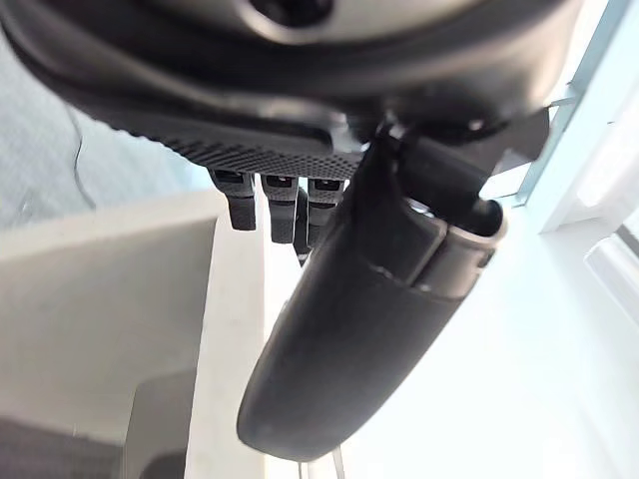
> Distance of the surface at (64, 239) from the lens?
Roughly 0.392m.
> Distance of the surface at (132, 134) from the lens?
Roughly 0.062m.
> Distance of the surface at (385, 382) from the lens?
Roughly 0.066m.
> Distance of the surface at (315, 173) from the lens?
Roughly 0.086m.
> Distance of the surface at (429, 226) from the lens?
Roughly 0.050m.
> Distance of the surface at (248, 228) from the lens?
Roughly 0.179m.
